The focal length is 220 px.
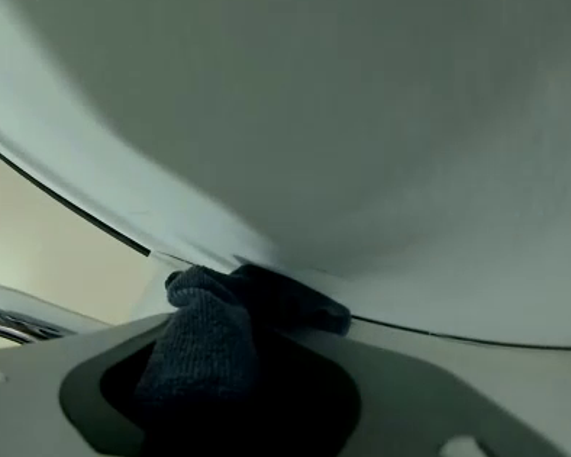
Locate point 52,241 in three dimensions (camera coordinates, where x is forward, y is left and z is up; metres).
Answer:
(0.526, 0.855, -0.081)

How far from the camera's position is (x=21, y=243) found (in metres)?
0.443

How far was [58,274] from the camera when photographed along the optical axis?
1.756ft

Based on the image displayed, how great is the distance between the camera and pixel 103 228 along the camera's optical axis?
644 mm

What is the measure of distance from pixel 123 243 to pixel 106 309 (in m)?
0.279

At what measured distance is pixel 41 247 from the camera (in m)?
0.496

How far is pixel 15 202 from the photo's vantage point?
426 millimetres

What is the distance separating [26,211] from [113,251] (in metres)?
0.412

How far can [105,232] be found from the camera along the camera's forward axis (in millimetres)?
649

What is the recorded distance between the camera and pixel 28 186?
1.506ft

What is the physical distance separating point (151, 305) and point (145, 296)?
6.2cm

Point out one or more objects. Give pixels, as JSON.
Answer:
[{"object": "dark blue knitted cloth", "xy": [200, 348]}]

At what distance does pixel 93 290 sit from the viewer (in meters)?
0.613

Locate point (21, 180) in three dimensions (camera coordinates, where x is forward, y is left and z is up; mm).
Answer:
(437, 1014, 162)
